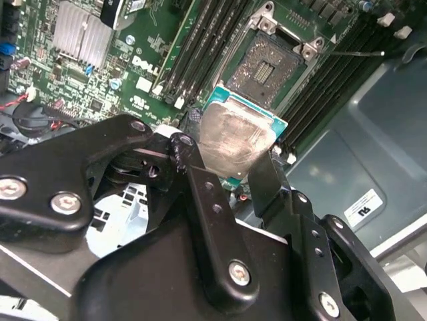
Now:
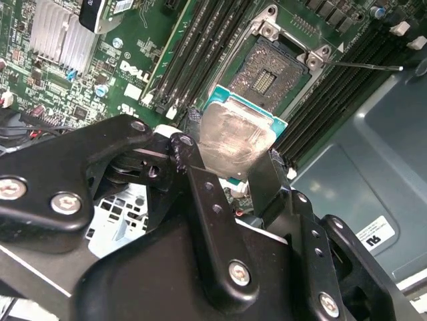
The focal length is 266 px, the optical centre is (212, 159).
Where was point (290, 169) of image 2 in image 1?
[290, 154]
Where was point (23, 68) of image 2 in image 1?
[45, 65]
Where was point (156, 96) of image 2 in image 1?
[165, 88]
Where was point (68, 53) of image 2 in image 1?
[86, 50]
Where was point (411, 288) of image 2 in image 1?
[395, 247]
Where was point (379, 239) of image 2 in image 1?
[369, 209]
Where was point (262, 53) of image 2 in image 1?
[261, 46]
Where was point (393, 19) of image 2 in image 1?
[380, 11]
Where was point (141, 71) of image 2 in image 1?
[151, 65]
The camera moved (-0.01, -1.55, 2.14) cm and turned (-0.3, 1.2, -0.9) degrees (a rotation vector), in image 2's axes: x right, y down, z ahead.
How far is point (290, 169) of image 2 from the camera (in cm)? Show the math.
In image 1: (290, 154)
Lens distortion: small
Without the rotation = (290, 154) rotated by (0.3, -1.2, 0.9) degrees = (284, 154)
Shift in y = 154 - 169 = -15 px
Pixels from centre = 154 - 159 = -5 px
Depth = (focal length * move down - pixels from centre * move ahead) / shift = (266 * (-1.55) - (-5) * 2.14) / (-15) = (-412.3 - (-10.7)) / (-15) = -401.6 / (-15) = 26.8 cm
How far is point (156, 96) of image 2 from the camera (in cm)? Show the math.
In image 1: (165, 88)
Lens distortion: small
Without the rotation = (165, 88) rotated by (0.3, -1.2, 0.9) degrees = (160, 85)
Shift in y = 85 - 96 = -11 px
Pixels from centre = 85 - 159 = -74 px
Depth = (focal length * move down - pixels from centre * move ahead) / shift = (266 * (-1.55) - (-74) * 2.14) / (-11) = (-412.3 - (-158.36)) / (-11) = -253.94 / (-11) = 23.1 cm
